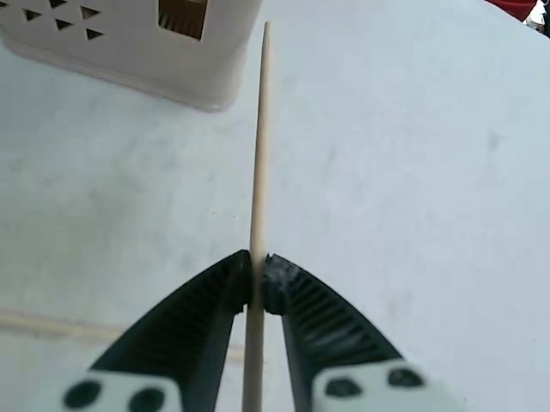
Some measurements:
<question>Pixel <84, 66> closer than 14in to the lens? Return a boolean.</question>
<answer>true</answer>
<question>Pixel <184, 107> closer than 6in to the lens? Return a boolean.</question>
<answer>false</answer>
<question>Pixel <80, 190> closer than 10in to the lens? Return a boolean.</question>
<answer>true</answer>
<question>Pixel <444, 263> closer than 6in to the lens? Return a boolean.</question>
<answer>false</answer>
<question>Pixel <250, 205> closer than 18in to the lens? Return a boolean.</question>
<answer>true</answer>
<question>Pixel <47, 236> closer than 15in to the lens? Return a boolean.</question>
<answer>true</answer>
